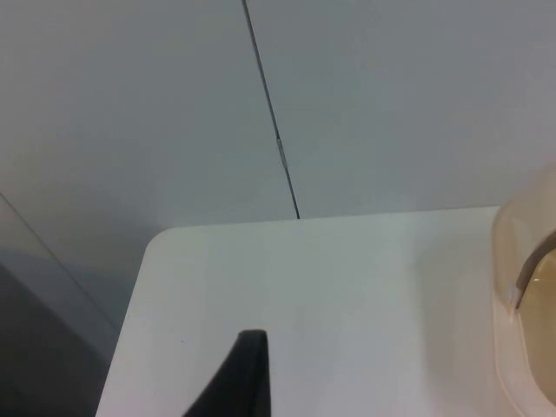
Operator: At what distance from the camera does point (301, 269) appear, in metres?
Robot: approximately 0.683 metres
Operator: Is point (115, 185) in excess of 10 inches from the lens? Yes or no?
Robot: yes
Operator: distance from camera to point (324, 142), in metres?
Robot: approximately 0.617 metres
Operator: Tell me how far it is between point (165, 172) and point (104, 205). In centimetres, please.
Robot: approximately 12.0 centimetres
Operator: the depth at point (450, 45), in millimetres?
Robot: approximately 508 millimetres
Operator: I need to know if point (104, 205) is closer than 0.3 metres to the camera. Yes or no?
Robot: no
